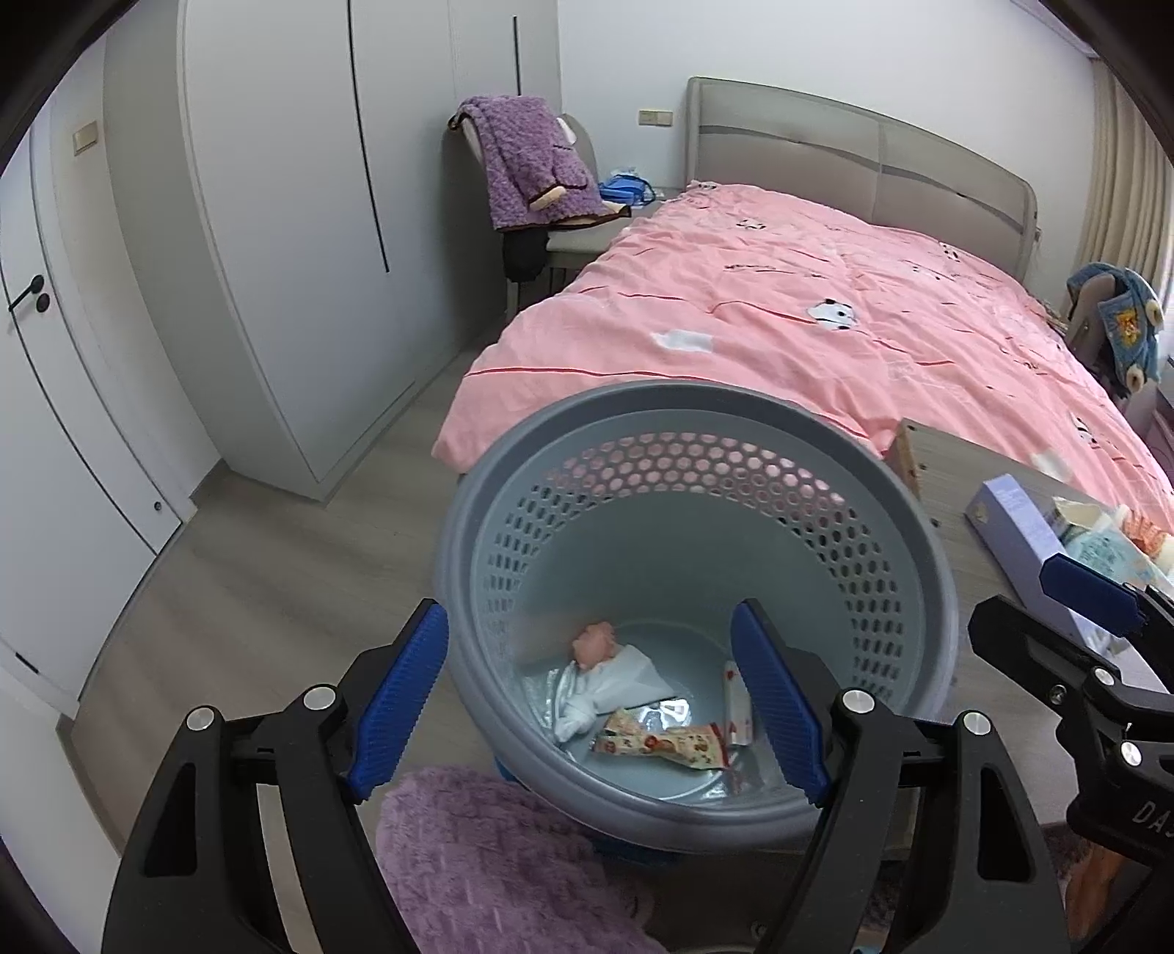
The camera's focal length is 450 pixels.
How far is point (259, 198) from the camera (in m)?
0.612
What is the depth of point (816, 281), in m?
0.690
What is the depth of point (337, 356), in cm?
103.6
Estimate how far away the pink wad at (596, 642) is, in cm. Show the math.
Real size ≈ 4.4 cm
Edge pixels: (573, 656), (614, 633)
Size in the image = √((614 − 573)² + (656 − 633)²) = 47 px
Distance from the camera = focal length × real size / size in the image = 450 × 4.4 / 47 = 42.1 cm
